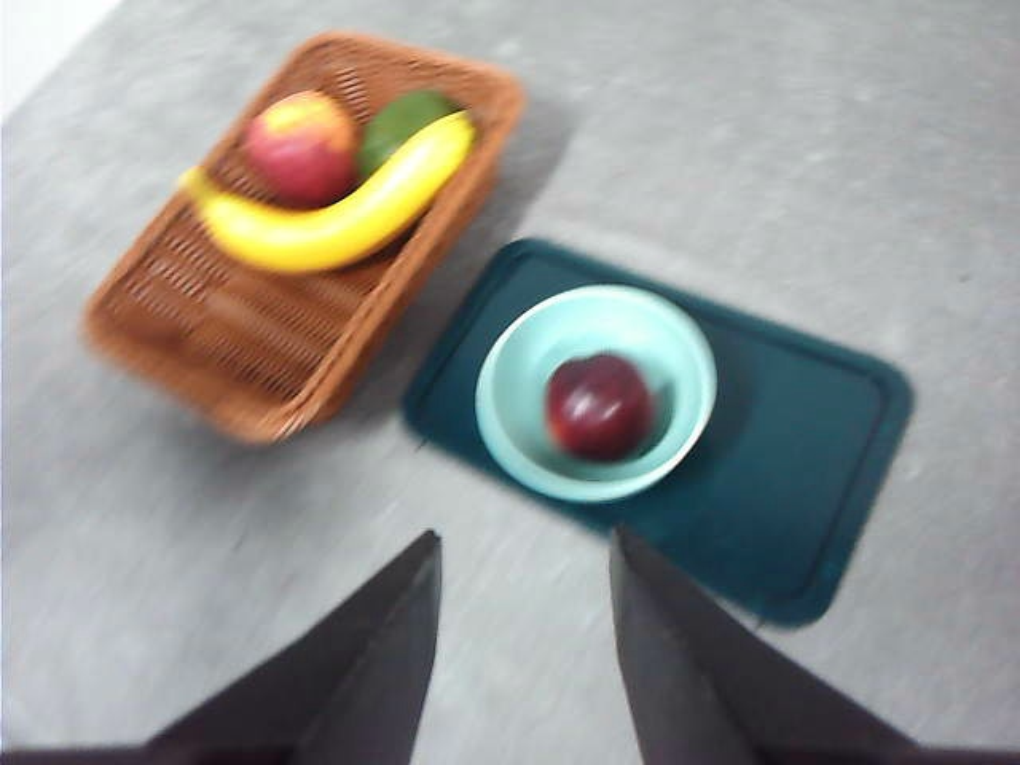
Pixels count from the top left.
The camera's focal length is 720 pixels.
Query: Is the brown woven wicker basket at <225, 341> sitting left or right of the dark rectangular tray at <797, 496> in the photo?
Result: left
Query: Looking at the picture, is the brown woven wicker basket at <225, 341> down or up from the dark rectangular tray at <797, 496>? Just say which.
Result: up
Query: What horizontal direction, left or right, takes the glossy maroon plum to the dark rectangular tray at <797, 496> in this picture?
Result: right
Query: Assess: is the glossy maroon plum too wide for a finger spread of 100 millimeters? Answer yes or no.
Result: no
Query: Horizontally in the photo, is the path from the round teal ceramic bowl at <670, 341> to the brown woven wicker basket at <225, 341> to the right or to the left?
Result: left
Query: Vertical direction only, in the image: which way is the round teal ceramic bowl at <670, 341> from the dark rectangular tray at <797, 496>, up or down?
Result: up
